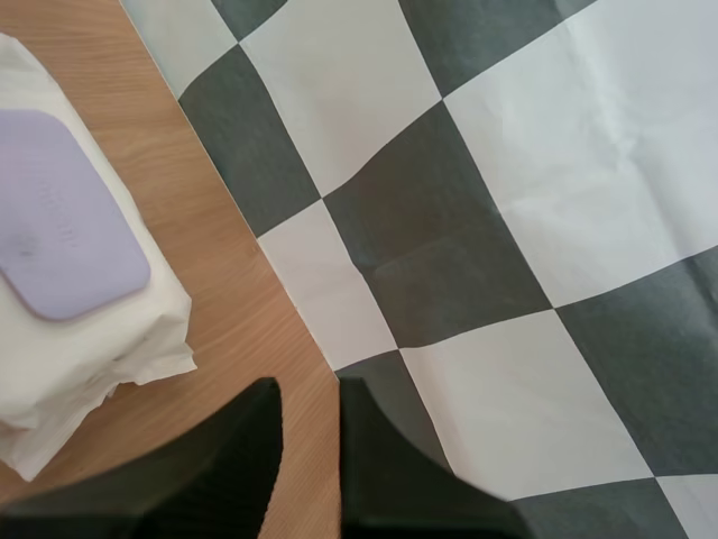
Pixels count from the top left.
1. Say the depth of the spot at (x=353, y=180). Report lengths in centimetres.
36.6
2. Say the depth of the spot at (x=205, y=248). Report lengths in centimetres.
38.3
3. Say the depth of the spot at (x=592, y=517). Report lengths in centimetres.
35.1
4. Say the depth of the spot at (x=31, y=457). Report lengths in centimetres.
21.1
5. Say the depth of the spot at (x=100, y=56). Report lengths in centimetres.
36.8
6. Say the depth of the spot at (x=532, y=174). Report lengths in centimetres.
27.1
